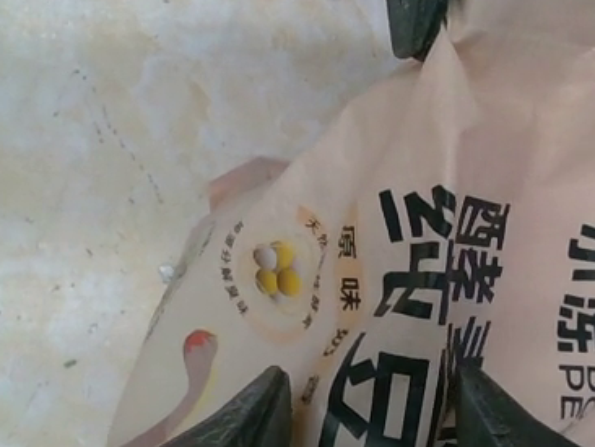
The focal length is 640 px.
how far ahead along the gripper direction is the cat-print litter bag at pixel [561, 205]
Around 3.3 centimetres to go.

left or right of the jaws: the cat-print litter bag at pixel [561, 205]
That's right.

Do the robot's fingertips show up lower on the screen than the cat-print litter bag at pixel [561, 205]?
Yes.

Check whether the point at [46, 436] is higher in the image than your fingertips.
No.

